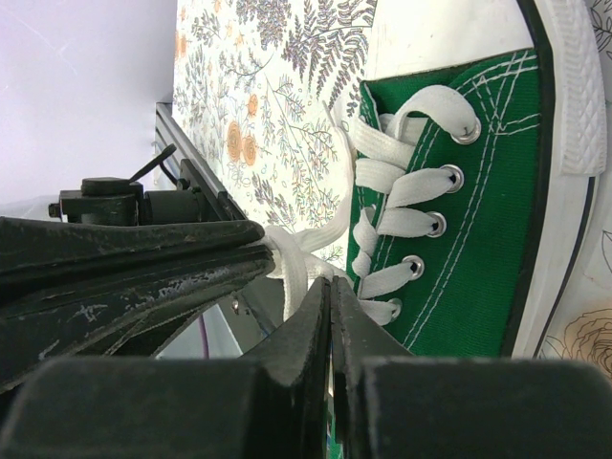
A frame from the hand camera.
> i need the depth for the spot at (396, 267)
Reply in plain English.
The range from the camera to the spot at (396, 267) is 14.6 cm.
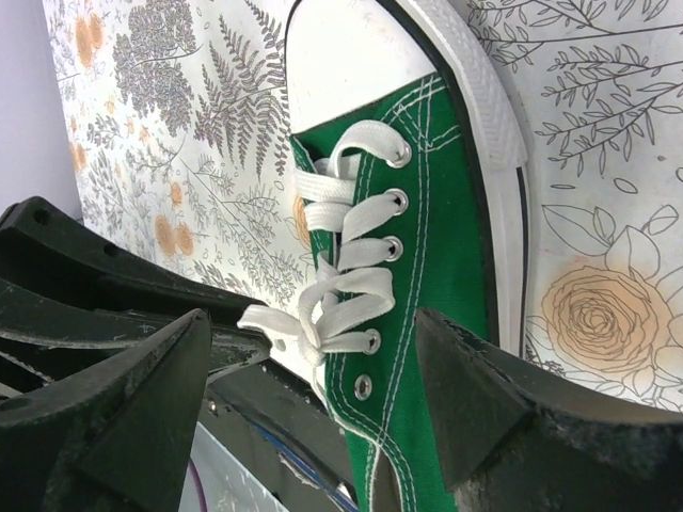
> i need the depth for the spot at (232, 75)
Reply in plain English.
The range from the camera to the spot at (232, 75) is 28.3 cm.
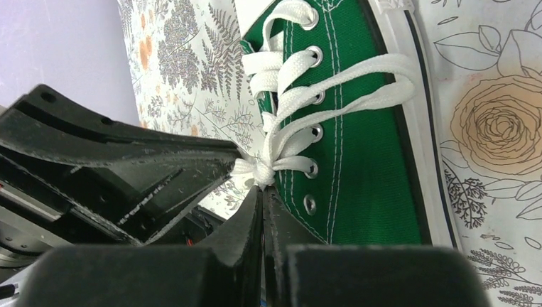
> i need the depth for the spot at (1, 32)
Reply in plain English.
The range from the camera to the spot at (1, 32) is 55.4 cm.
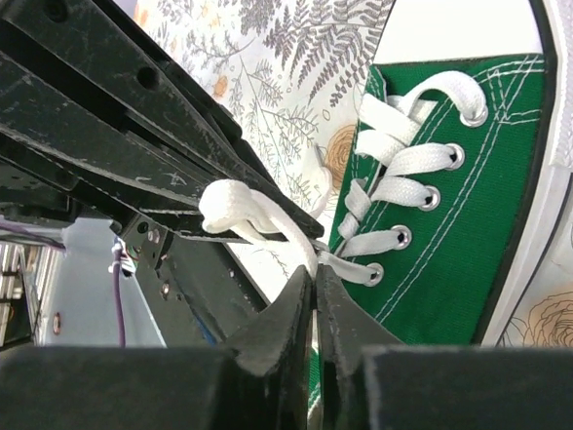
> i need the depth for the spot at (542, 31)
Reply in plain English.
The range from the camera to the spot at (542, 31) is 13.8 cm.
